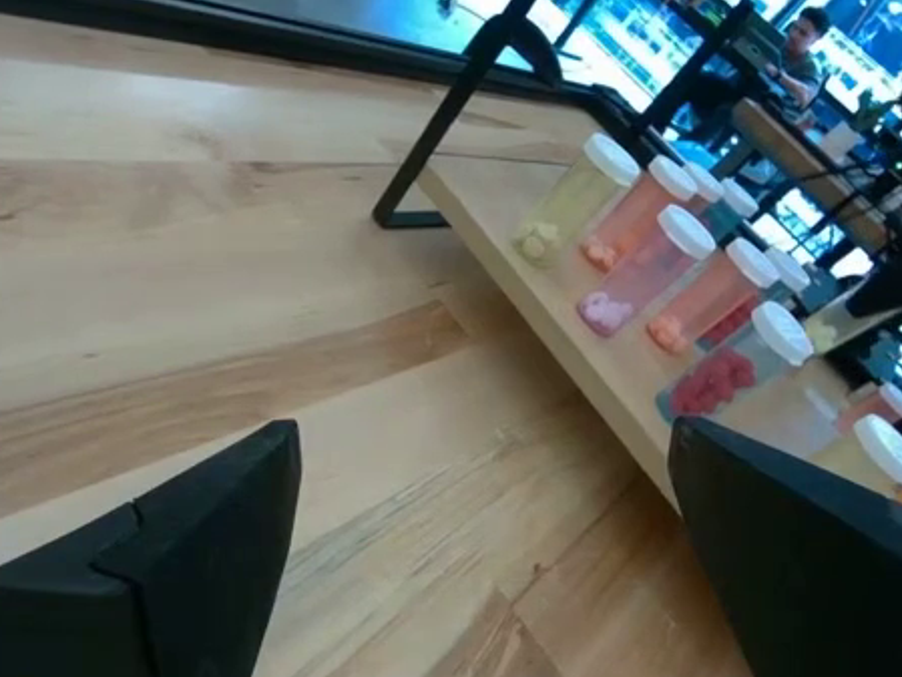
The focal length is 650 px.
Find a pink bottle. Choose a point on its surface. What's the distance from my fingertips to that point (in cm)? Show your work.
Where the fingertips would meet: at (486, 449), depth ≈ 11.0 cm
Pink bottle: at (675, 246), depth ≈ 26.9 cm
Forward = object depth − fingertip depth = 26.9 − 11.0 = 15.9 cm
Right of the fingertips ≈ 9.3 cm
Down from the fingertips ≈ -5.6 cm
Straight-line distance = √(forward² + right² + down²) = √(15.9² + 9.3² + (-5.6)²) = 19.3 cm
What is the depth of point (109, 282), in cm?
22.3
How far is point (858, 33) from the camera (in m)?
3.070
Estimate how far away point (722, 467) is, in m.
0.090
